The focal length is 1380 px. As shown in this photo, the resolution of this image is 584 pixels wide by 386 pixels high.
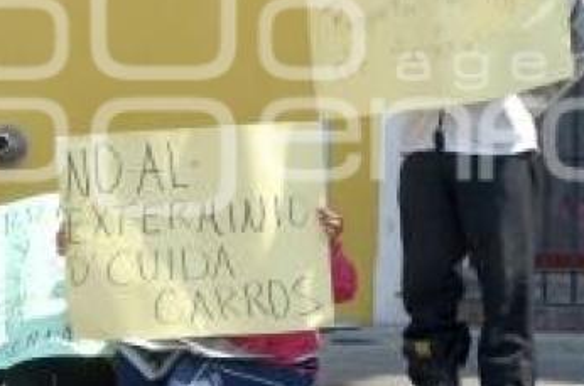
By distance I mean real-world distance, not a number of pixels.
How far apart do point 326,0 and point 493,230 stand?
770 mm

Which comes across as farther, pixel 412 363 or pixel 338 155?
pixel 338 155

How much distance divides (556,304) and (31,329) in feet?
7.44

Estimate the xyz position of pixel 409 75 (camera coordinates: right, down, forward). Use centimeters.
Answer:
(30, -31, 355)

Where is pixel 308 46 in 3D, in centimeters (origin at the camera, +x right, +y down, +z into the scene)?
(6, -60, 566)

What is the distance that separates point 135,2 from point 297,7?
0.79 metres

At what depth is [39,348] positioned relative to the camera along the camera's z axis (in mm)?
3815

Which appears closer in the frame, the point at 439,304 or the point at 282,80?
the point at 439,304

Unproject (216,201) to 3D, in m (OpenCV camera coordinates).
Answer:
(-0.19, 0.02, 3.53)

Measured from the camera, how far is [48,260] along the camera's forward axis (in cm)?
404

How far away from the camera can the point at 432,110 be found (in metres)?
3.58

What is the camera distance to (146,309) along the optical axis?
3.53 meters

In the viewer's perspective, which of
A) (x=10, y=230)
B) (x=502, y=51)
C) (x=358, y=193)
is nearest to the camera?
(x=502, y=51)

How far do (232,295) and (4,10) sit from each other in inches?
131

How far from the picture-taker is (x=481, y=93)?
3.44 m

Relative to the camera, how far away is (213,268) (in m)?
3.52

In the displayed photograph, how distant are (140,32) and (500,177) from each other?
2892 millimetres

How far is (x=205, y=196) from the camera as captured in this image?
3.54 metres

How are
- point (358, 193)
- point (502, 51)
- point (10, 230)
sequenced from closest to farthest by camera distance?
point (502, 51) < point (10, 230) < point (358, 193)

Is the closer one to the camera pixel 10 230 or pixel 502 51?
pixel 502 51

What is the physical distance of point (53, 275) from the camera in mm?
4010

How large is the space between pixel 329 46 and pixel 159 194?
597 millimetres

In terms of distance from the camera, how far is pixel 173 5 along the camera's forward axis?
5.97 metres
